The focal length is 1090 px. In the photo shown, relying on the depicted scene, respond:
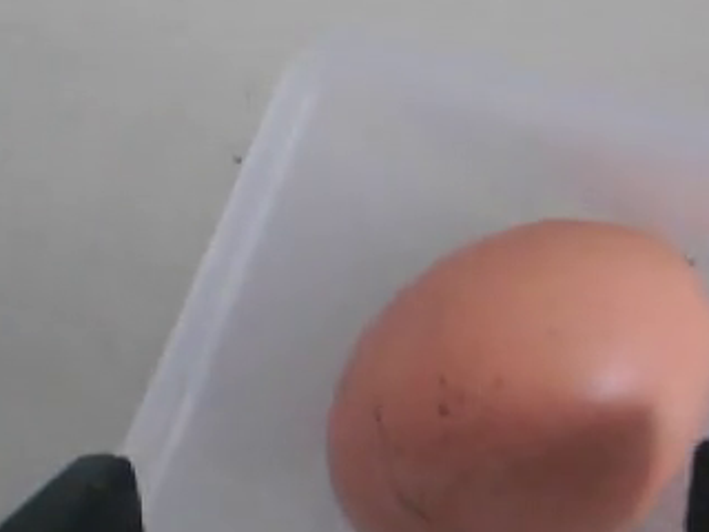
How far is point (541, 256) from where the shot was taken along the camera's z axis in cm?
14.7

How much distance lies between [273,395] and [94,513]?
0.105 metres

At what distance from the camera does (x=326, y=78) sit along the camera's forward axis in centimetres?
22.2

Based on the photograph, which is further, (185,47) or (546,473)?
(185,47)

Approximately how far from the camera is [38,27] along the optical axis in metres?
0.269

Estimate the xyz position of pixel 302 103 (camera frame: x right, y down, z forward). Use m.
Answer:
(-0.011, -0.033, 0.223)

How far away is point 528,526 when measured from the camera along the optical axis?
13.7 cm

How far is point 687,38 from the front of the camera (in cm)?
18.7

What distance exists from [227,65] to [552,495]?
13.4cm

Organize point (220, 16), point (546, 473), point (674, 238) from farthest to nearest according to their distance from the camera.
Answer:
point (220, 16) → point (674, 238) → point (546, 473)

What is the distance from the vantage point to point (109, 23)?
258 mm

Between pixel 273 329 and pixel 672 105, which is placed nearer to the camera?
pixel 672 105

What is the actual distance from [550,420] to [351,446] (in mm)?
30

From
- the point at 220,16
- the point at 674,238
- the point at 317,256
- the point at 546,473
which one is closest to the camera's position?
the point at 546,473

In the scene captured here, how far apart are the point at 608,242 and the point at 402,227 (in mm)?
63

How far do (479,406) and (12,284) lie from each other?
144 mm

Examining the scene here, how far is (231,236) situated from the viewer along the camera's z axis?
223 millimetres

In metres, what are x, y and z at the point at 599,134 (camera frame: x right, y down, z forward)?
(0.043, -0.023, 0.190)

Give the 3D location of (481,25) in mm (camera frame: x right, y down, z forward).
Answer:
(25, -46, 208)

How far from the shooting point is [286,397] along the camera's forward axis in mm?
206

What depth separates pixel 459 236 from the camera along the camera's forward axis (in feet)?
0.647

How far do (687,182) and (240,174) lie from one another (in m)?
0.092

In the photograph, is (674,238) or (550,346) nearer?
(550,346)
